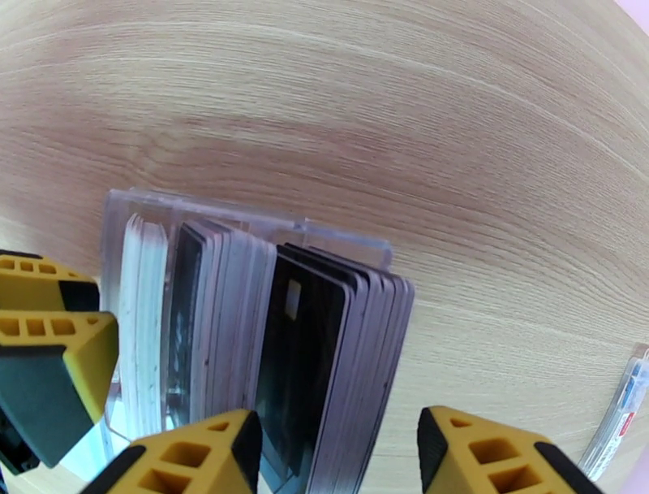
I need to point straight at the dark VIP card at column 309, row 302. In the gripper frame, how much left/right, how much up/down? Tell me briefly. The gripper should go 0.009m to the left and 0.034m up.
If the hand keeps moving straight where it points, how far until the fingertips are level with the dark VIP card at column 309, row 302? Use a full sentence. Ignoring sideways offset, the dark VIP card at column 309, row 302 is ahead of the fingertips along the gripper's axis by 0.015m.
